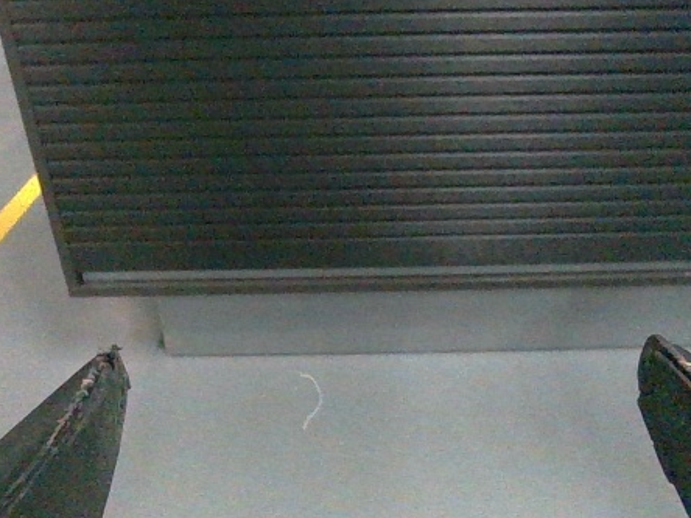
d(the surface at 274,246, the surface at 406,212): 164 mm
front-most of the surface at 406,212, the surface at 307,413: The surface at 406,212
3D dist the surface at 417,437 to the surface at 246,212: 366 mm
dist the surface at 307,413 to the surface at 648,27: 616 mm
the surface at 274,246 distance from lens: 761 mm
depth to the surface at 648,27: 641 mm
